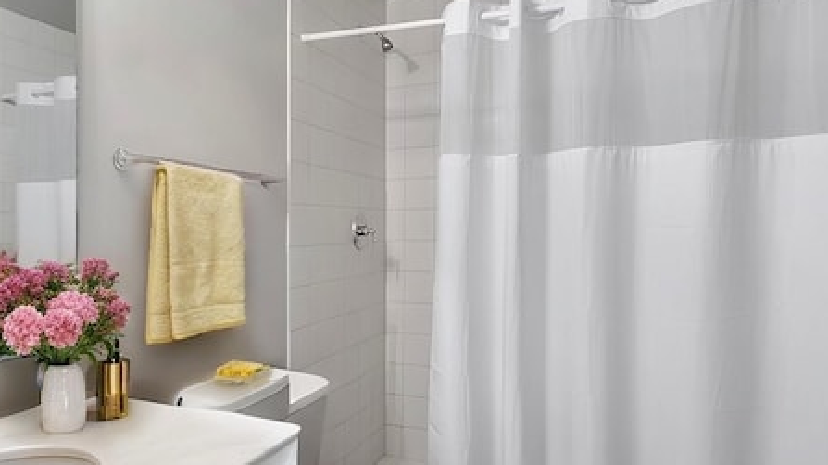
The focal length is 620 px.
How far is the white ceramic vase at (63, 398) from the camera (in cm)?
108.6
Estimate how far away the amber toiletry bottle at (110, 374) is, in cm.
116.9
